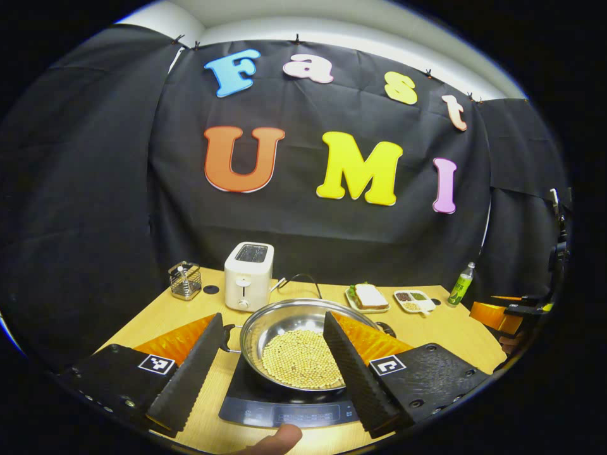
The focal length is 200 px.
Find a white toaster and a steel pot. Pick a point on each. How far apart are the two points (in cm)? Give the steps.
White toaster: at (249, 275), depth ≈ 47.5 cm
Steel pot: at (296, 322), depth ≈ 39.5 cm
Gap across the image ≈ 15.0 cm
Depth gap = 47.5 − 39.5 = 8.0 cm
Straight-line distance = √(gap across the image² + depth gap²) = √(15.0² + 8.0²) = 17.0 cm
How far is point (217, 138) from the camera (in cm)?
67.3
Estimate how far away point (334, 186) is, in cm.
72.1
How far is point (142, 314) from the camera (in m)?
0.392
